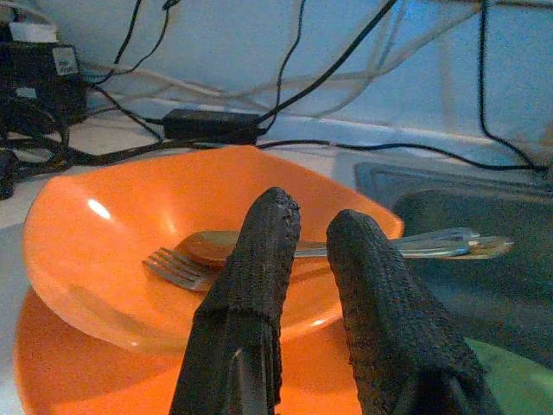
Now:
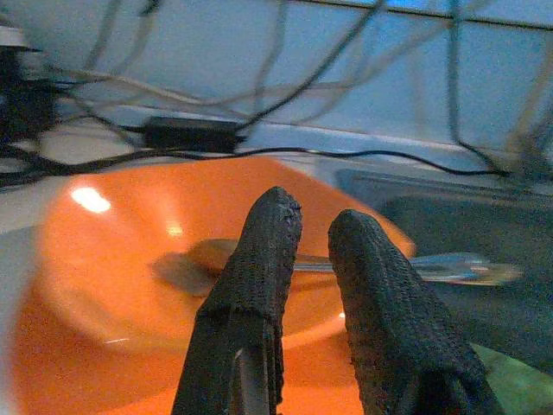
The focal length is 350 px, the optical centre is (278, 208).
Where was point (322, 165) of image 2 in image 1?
[342, 158]
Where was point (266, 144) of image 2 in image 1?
[287, 137]
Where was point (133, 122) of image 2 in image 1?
[158, 114]
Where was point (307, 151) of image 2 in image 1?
[327, 144]
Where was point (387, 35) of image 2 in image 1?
[412, 23]
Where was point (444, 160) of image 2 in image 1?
[473, 154]
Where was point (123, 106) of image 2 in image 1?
[148, 99]
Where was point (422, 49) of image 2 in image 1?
[449, 36]
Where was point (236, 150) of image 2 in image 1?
[256, 142]
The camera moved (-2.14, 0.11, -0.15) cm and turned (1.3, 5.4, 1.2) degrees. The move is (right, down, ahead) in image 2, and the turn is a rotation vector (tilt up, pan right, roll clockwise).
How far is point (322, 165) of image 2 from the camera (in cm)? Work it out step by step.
Same point in image 1: (342, 158)
Lens distortion: small
Corrected for the turn = (342, 158) rotated by (-1.3, -5.4, -1.2) degrees = (307, 166)
Shift in x = 307 - 322 = -15 px
Pixels from centre = 307 - 278 = 29 px
Depth = (focal length · move right - pixels from centre · move ahead) / shift = (350 · (-2.14) - 29 · (-0.15)) / (-15) = (-749 - (-4.35)) / (-15) = -744.65 / (-15) = 49.6 cm
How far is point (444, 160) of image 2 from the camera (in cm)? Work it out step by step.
Same point in image 1: (473, 154)
Lens distortion: small
Corrected for the turn = (473, 154) rotated by (-1.3, -5.4, -1.2) degrees = (430, 161)
Shift in x = 430 - 444 = -14 px
Pixels from centre = 430 - 278 = 152 px
Depth = (focal length · move right - pixels from centre · move ahead) / shift = (350 · (-2.14) - 152 · (-0.15)) / (-14) = (-749 - (-22.8)) / (-14) = -726.2 / (-14) = 51.9 cm
